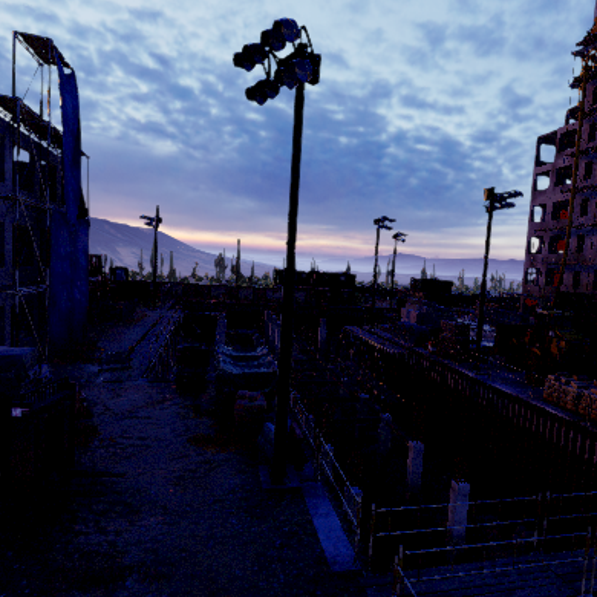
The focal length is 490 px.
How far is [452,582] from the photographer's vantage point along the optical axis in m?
8.95

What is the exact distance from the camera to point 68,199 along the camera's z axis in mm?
27907

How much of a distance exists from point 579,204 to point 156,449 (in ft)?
174

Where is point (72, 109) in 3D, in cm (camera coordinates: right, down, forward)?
(-1212, -1031, 2920)

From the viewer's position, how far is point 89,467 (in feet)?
46.7

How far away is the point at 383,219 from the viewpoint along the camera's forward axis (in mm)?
48334

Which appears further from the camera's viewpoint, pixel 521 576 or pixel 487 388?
pixel 487 388

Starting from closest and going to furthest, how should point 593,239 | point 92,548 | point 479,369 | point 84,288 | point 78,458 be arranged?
point 92,548 < point 78,458 < point 479,369 < point 84,288 < point 593,239

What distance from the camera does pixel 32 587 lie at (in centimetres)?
903

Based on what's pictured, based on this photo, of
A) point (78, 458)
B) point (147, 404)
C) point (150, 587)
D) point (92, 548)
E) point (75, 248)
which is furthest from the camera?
point (75, 248)

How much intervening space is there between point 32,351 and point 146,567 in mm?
9579

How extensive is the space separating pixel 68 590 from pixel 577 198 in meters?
58.1

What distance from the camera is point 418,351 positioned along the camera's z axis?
3713 centimetres

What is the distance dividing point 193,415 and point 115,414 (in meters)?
2.85

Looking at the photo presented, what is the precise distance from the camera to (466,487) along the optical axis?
2059 cm

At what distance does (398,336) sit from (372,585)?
33.7 m

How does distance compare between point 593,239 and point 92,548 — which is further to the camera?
point 593,239

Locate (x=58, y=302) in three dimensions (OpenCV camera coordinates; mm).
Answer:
(-12609, 288, 28280)

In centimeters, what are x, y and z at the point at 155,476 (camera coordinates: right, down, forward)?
(-378, 487, 1374)

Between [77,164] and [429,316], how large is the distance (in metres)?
30.5

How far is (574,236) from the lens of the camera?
52.0 meters

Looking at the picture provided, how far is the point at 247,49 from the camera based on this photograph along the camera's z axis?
1279 centimetres

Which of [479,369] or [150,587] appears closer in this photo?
[150,587]
